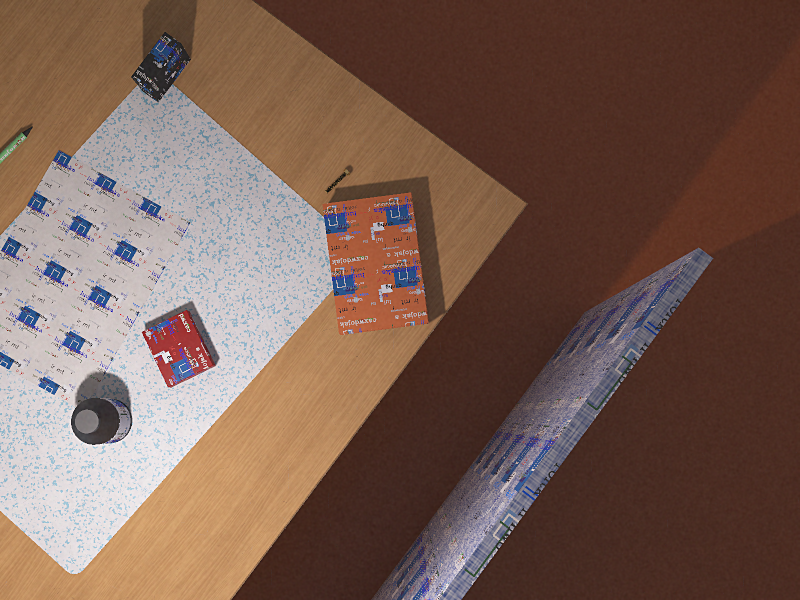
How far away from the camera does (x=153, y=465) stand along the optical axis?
198.2cm

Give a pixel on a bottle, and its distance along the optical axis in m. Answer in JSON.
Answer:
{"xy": [101, 421], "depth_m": 1.858}

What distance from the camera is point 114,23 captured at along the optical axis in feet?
6.664

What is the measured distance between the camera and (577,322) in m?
2.635

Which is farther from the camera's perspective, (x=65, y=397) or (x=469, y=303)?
(x=469, y=303)

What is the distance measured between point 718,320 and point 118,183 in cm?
117.6

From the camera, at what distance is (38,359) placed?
1.993m

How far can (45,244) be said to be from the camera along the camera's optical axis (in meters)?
2.006

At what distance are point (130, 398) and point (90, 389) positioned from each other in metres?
0.056

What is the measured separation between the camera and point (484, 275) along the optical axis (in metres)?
2.655

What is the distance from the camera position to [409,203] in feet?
6.488

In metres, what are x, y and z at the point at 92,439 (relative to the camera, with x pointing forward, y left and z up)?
(1.871, 0.396, -0.179)

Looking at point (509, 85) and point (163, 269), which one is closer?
point (163, 269)

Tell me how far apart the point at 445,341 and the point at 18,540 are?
935mm

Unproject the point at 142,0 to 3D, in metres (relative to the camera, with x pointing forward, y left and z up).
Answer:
(2.034, 0.360, 0.419)

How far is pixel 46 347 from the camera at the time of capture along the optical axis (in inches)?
78.53

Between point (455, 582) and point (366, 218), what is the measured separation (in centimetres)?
57.8
